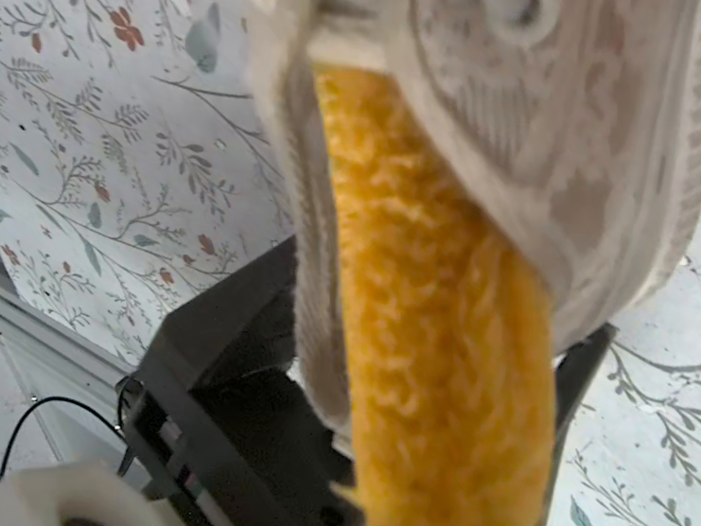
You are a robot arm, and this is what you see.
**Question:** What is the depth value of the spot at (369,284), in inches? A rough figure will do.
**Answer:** 3 inches or so.

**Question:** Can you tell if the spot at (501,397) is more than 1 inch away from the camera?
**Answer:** yes

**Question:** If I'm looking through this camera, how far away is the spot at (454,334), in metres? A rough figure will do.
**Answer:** The camera is 0.08 metres from the spot at (454,334).

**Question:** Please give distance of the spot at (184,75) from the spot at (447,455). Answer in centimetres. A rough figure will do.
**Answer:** Looks like 24 centimetres.

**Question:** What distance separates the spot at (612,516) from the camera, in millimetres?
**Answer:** I'd say 259 millimetres.

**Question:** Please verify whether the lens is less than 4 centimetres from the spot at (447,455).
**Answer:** no

